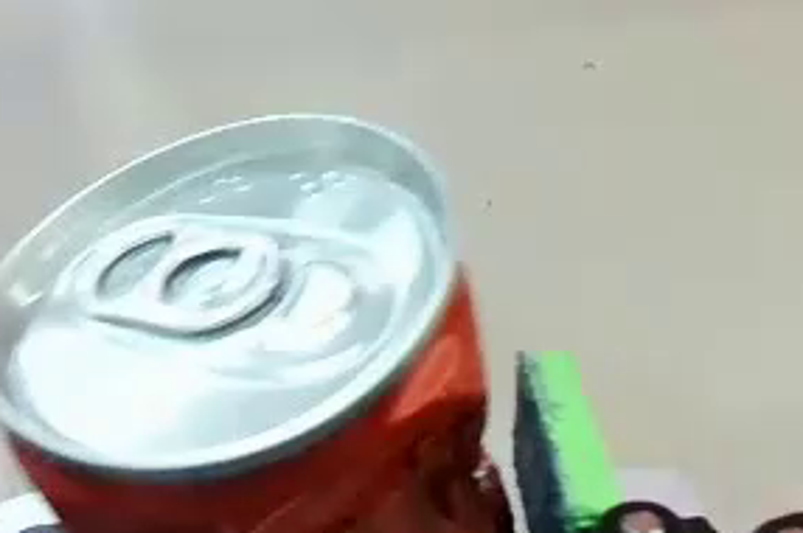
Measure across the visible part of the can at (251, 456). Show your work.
Real span ≈ 4.9 cm
Opposite edges: (51, 501), (484, 405)
Span in the image = sqrt((484 - 51)^2 + (501 - 405)^2) = 444 px
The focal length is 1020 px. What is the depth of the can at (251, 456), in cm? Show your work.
Distance from the camera = focal length * real span / span in the image = 1020 * 4.9 / 444 = 11.3 cm
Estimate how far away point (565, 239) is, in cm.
24.6
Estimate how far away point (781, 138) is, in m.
0.260
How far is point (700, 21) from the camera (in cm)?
29.8
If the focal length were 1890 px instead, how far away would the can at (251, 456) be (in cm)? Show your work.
Distance from the camera = focal length * real span / span in the image = 1890 * 4.9 / 444 = 20.9 cm
